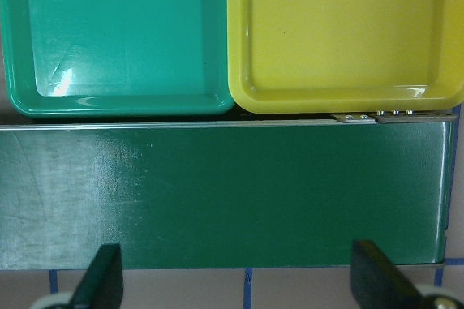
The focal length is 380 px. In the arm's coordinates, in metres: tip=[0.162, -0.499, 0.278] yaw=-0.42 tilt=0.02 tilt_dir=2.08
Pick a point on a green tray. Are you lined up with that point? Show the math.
Green tray: pixel (113, 4)
Where the gripper would land: (221, 150)
Offset right in the image ≈ -0.115 m
Offset up in the image ≈ 0.155 m
Image right, in the arm's axes = (cos(yaw), sin(yaw)) = (cos(-0.42), sin(-0.42)) = (0.913, -0.408)
Image up, in the arm's axes = (-sin(yaw), cos(yaw)) = (0.408, 0.913)
Move = offset right × image right + offset up × image up = -0.115 × (0.913, -0.408) + 0.155 × (0.408, 0.913) = (-0.042, 0.188) m
New position = tip + move = (0.162, -0.499) + (-0.042, 0.188) = (0.120, -0.311) m
Length of the move = √((-0.042)² + 0.188²) = 0.193 m
Lined up (within 0.02 m)? 0.193 ≥ 0.02, so no
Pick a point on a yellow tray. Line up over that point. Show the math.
Yellow tray: pixel (345, 8)
Where the gripper would land: (221, 150)
Offset right in the image ≈ 0.141 m
Offset up in the image ≈ 0.143 m
Image right, in the arm's axes = (cos(yaw), sin(yaw)) = (cos(-0.42), sin(-0.42)) = (0.913, -0.408)
Image up, in the arm's axes = (-sin(yaw), cos(yaw)) = (0.408, 0.913)
Move = offset right × image right + offset up × image up = 0.141 × (0.913, -0.408) + 0.143 × (0.408, 0.913) = (0.187, 0.073) m
New position = tip + move = (0.162, -0.499) + (0.187, 0.073) = (0.349, -0.426) m
Length of the move = √(0.187² + 0.073²) = 0.201 m
Lined up before the move (within 0.02 m)? 0.201 ≥ 0.02, so no
